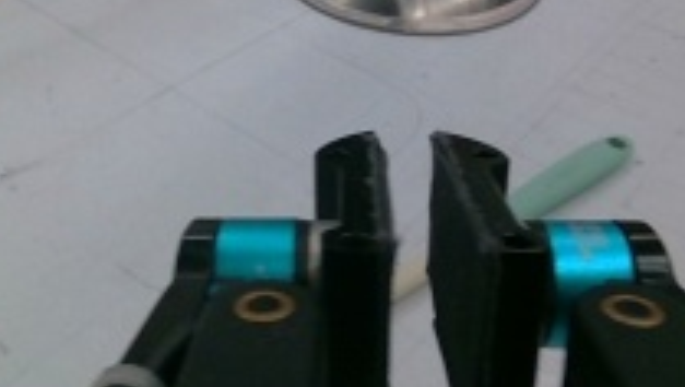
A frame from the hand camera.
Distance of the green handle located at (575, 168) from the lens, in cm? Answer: approx. 27.7 cm
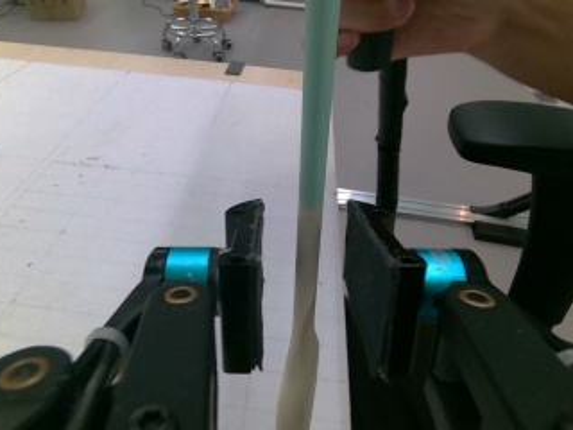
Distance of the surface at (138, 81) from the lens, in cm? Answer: approx. 44.6 cm
